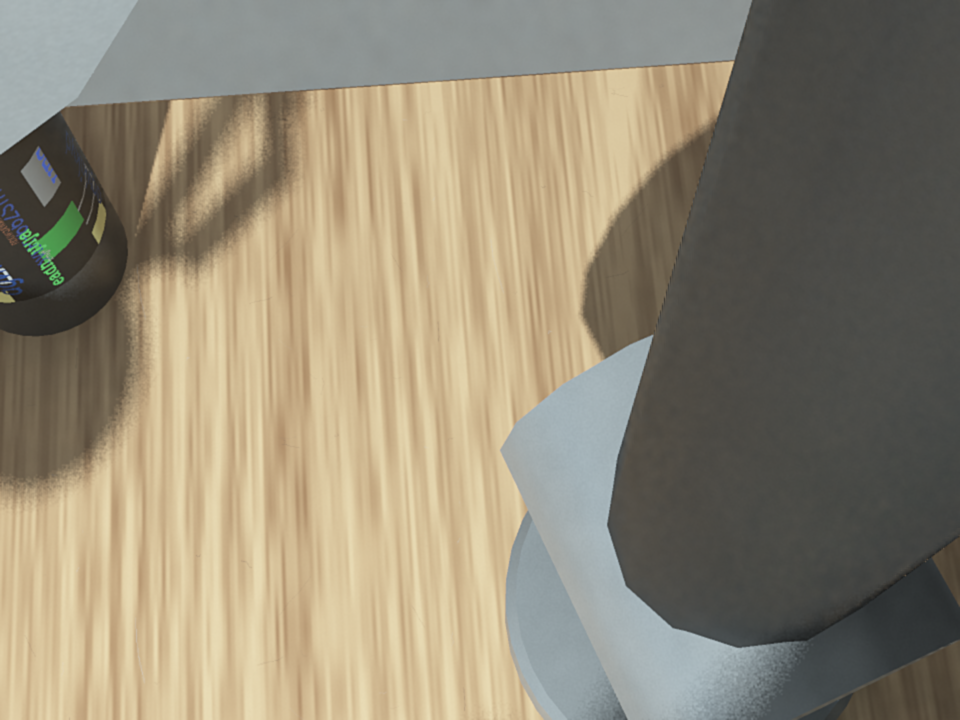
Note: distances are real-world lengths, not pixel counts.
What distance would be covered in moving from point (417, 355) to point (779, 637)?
0.269 metres

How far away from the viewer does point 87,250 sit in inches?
23.52

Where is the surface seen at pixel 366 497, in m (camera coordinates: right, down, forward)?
(-0.048, 0.058, 0.609)

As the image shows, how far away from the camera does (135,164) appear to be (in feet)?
2.175

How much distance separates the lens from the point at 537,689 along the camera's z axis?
0.549m

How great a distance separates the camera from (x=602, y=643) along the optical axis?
17.77 inches

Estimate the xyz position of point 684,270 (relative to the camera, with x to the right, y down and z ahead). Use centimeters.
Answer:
(3.7, -1.6, 26.5)

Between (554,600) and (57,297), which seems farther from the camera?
(57,297)

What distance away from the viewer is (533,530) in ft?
1.863

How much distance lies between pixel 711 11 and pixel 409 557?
0.970 m

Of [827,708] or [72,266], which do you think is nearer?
[827,708]

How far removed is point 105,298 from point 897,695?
14.73 inches

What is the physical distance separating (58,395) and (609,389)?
290mm

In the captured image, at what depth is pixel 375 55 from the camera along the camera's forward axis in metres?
1.417

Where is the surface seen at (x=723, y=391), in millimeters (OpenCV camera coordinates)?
(43, 6, 256)

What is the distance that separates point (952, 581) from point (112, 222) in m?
0.385

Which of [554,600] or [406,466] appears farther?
[406,466]

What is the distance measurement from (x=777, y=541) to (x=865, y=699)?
0.310 meters

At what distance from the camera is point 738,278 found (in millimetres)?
225

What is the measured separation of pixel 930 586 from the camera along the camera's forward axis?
0.431 meters

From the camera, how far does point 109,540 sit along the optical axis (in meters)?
0.603
